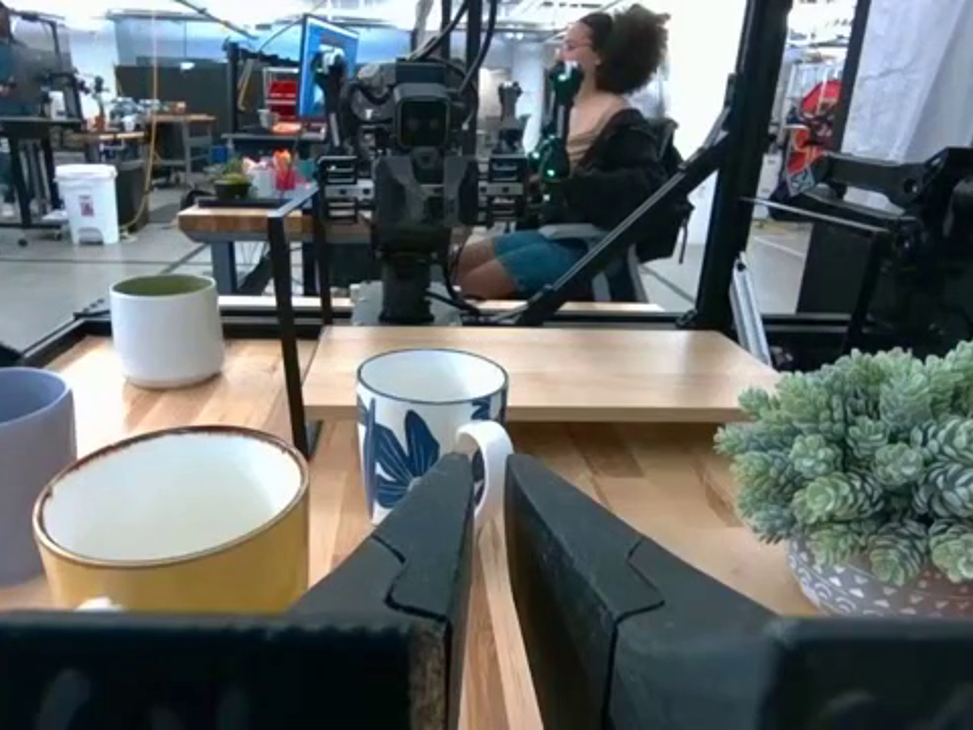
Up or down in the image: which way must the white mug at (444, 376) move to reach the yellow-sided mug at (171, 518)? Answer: down
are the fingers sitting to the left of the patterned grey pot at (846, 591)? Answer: Yes
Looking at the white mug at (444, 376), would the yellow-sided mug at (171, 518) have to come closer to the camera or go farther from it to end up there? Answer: farther
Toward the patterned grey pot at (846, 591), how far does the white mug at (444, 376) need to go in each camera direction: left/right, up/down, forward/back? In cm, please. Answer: 19.9 to the right, 10.7 down, 8.1 back
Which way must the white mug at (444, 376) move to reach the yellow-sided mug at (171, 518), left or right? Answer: left
